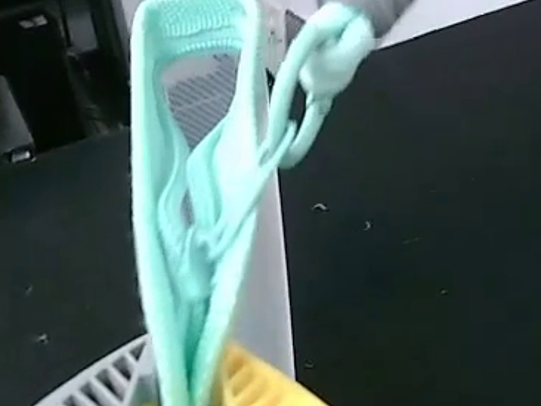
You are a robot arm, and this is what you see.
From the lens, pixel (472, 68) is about 48.5 centimetres away.
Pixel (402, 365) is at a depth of 32.1 centimetres.
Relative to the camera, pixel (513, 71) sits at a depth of 47.9 centimetres.
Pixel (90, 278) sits 37.8 centimetres from the camera.
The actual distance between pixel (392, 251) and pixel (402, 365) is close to 7.1 centimetres.
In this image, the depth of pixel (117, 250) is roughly 39.4 centimetres.
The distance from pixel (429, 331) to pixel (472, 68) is 22.5 centimetres.
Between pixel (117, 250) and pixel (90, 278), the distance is 2.5 centimetres.
